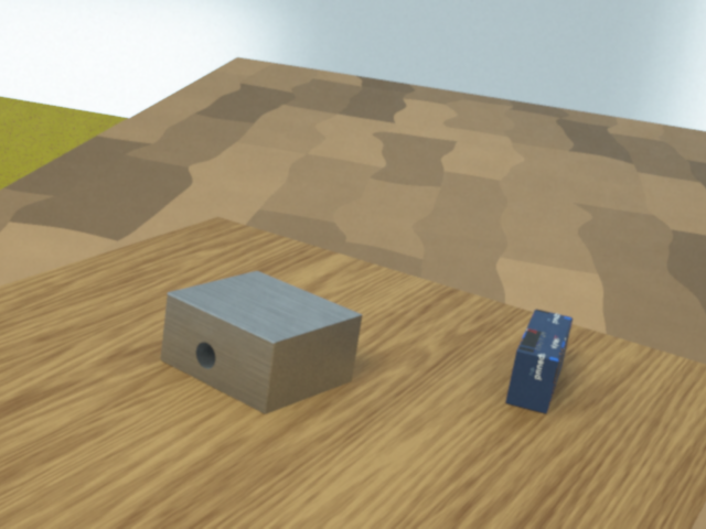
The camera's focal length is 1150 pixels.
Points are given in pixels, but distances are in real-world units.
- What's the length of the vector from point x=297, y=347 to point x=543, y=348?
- Approx. 11 cm.
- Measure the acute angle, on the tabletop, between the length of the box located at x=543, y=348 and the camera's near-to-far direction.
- Approx. 13°.
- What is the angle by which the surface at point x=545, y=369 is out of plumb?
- Approx. 0°.
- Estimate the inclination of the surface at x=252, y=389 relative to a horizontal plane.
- Approx. 90°.
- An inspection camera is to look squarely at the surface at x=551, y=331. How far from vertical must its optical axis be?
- Approx. 0°.
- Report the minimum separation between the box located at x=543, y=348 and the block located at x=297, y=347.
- Approx. 7 cm.
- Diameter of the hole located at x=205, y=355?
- Approx. 1 cm.
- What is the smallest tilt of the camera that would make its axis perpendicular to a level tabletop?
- Approx. 72°.
